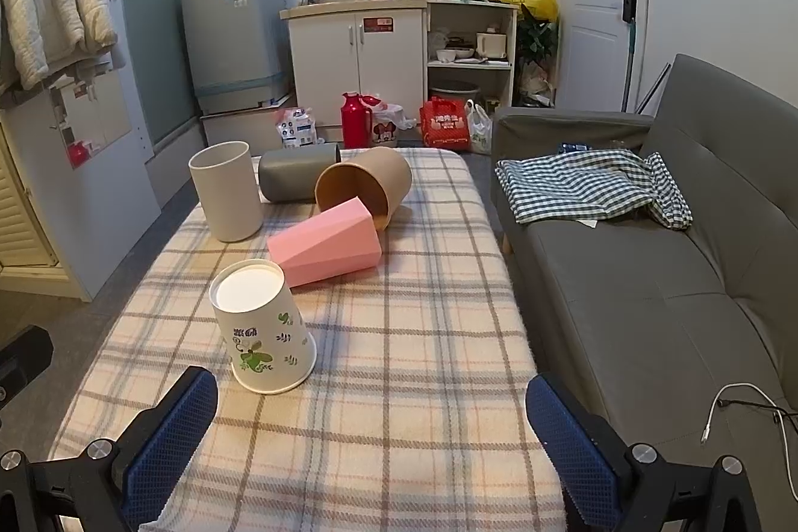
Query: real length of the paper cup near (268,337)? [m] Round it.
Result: 0.10m.
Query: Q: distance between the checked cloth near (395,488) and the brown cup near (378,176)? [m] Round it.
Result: 0.28m.
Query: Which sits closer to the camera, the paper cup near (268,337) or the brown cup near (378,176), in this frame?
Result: The paper cup.
